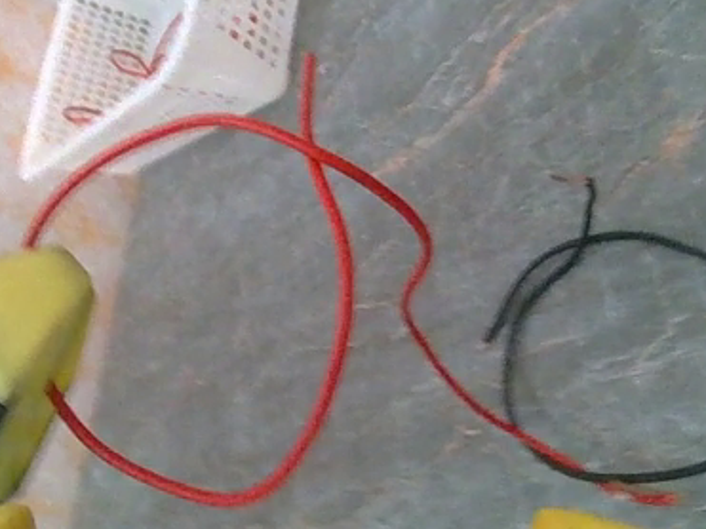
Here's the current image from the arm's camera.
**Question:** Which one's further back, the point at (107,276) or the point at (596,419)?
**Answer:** point at (107,276)

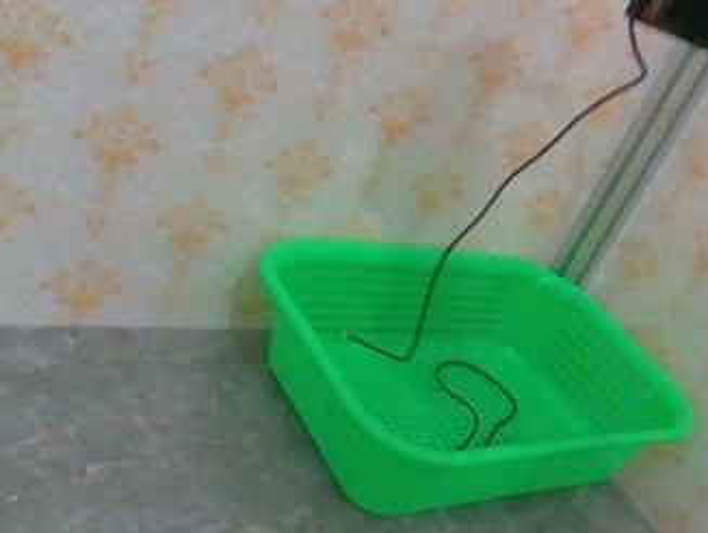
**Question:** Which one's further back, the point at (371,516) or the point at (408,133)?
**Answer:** point at (408,133)

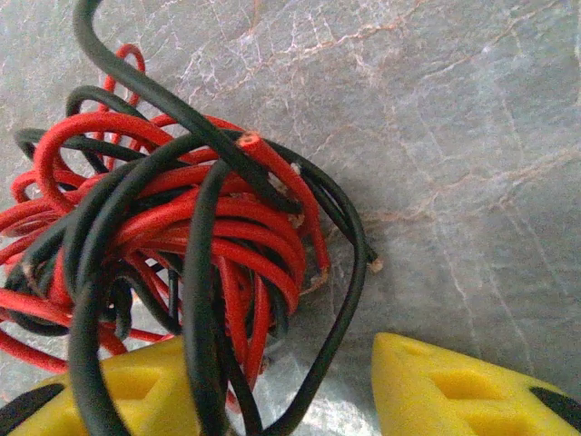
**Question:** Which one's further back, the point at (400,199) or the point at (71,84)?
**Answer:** point at (71,84)

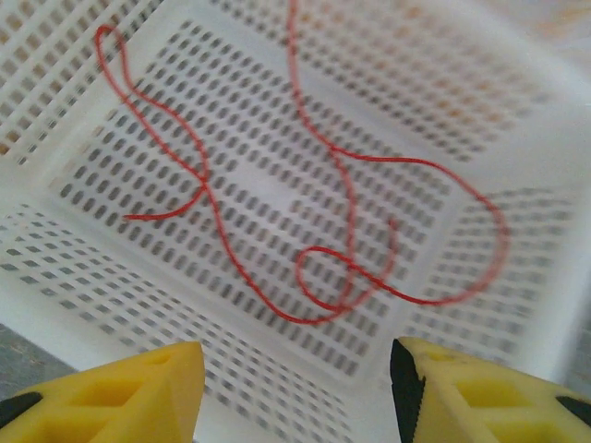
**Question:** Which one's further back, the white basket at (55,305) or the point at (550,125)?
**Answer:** point at (550,125)

